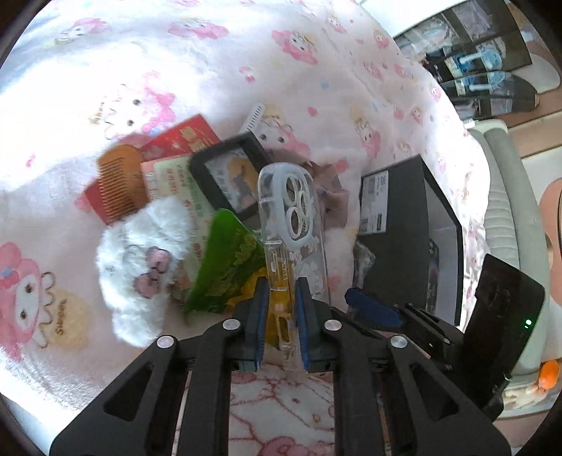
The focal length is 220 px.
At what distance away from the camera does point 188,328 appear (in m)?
0.143

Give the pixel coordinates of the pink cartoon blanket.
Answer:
(105, 70)

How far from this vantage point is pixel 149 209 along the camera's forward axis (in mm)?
119

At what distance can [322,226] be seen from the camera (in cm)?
23.6

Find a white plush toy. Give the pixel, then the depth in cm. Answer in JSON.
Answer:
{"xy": [140, 259], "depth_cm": 11.0}

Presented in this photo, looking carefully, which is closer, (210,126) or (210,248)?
(210,248)

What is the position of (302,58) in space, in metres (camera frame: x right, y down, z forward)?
(0.037, -0.268, 0.258)

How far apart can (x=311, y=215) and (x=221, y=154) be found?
0.101 m

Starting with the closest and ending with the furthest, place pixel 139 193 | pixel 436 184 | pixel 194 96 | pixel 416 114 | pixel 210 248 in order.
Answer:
pixel 210 248 → pixel 139 193 → pixel 194 96 → pixel 436 184 → pixel 416 114

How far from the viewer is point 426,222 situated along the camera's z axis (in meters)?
0.208

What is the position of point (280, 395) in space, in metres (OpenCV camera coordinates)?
(0.001, 0.114, 0.117)

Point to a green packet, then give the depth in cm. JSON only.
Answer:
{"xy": [224, 259], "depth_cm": 13.0}

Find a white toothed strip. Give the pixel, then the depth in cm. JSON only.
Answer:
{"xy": [254, 118], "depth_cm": 21.5}

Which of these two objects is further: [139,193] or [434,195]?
[434,195]

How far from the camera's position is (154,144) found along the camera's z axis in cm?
15.5

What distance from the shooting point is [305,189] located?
5.39 inches

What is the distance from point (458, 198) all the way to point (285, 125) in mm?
775

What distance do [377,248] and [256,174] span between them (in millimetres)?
176

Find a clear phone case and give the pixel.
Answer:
[284,217]

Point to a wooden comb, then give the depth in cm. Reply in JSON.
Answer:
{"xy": [119, 182], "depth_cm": 13.2}

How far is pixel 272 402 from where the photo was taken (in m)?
0.107

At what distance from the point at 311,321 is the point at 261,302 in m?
0.024

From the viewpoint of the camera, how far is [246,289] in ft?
0.499
